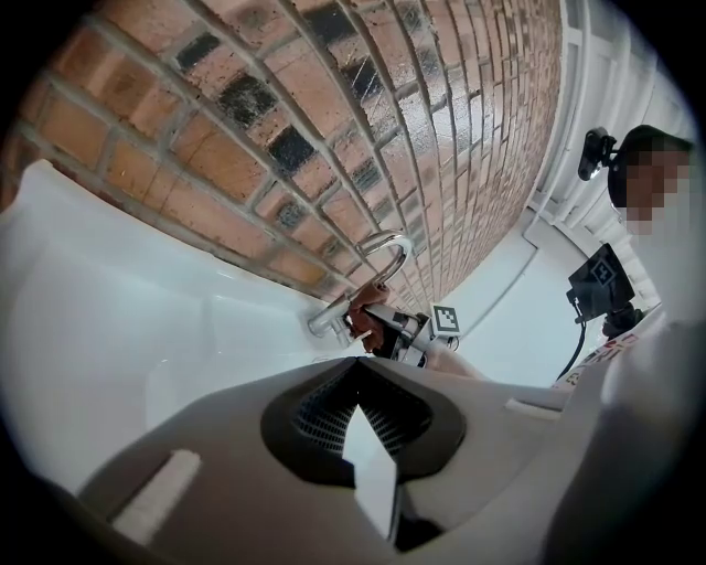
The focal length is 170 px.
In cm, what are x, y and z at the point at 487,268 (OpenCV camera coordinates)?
(123.3, -11.0, 130.5)

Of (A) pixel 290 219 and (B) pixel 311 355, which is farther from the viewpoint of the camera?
(B) pixel 311 355

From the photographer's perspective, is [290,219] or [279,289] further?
[279,289]

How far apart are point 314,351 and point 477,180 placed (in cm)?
63.1

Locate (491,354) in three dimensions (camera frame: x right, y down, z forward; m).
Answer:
(1.233, 0.669, 1.173)

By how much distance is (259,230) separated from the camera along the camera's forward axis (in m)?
0.202

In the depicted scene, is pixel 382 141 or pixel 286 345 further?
pixel 286 345

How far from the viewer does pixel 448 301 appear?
1.409 meters

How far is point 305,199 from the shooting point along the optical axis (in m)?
0.206

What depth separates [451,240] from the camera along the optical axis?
57.7 centimetres

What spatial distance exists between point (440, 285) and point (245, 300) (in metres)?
1.050

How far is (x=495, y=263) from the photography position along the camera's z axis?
1.275 metres

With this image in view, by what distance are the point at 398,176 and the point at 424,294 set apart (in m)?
0.771

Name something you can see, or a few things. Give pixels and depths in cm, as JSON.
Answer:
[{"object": "faucet", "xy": [404, 253], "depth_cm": 27.5}]

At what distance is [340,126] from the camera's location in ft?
0.513

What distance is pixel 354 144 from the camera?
0.595 feet

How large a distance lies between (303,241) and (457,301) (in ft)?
5.061

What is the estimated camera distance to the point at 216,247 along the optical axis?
0.595 ft
